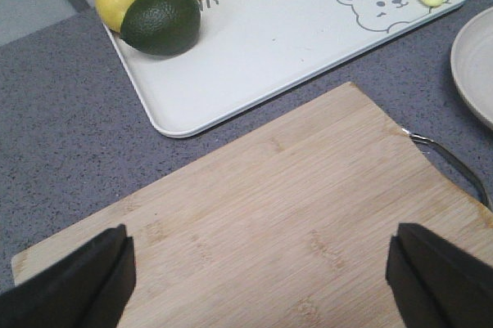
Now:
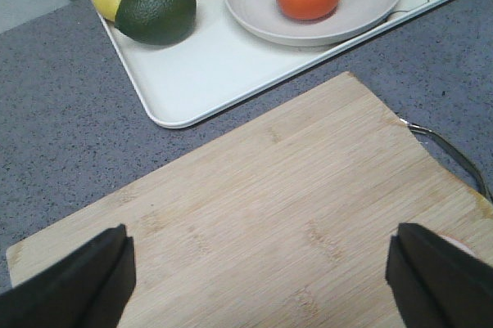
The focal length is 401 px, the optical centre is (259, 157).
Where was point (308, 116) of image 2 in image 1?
[310, 126]
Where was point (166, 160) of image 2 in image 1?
[170, 169]
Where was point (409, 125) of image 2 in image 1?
[410, 135]
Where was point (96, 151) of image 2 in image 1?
[100, 160]
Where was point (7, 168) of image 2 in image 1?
[13, 177]
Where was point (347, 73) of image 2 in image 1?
[349, 83]
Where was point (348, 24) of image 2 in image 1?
[350, 35]
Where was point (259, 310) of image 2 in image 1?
[262, 319]
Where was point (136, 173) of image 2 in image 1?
[140, 182]
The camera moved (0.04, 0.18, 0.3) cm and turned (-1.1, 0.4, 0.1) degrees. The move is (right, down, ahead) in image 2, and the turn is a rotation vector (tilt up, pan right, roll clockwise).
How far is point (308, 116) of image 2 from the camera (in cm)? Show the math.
In image 1: (310, 126)
Lens distortion: small
Corrected for the turn = (310, 126) rotated by (1.1, -0.4, -0.1) degrees = (307, 118)
Disparity in y = 118 - 116 = 2 px, too small to triangulate
Estimated depth ≈ 35.6 cm
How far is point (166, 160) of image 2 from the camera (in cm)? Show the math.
In image 1: (170, 169)
Lens distortion: small
Corrected for the turn = (170, 169) rotated by (1.1, -0.4, -0.1) degrees = (167, 161)
Disparity in x = 167 - 166 = 1 px, too small to triangulate
Estimated depth ≈ 36.6 cm
